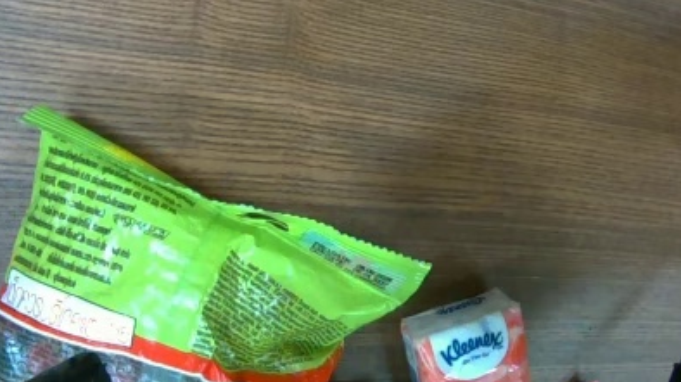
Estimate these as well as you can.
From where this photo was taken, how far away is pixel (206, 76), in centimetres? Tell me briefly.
I'd say 22.5cm.

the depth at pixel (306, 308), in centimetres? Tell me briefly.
That's 20.5cm.

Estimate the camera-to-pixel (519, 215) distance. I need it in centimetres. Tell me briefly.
27.4cm, roughly.

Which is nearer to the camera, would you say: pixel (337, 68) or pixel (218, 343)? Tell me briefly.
Should be pixel (218, 343).

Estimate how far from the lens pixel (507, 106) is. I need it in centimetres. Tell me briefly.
26.5cm, roughly.

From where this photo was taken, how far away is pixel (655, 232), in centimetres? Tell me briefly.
Somewhere near 30.2cm.

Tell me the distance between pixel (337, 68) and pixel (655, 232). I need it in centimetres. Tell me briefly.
approx 20.5cm

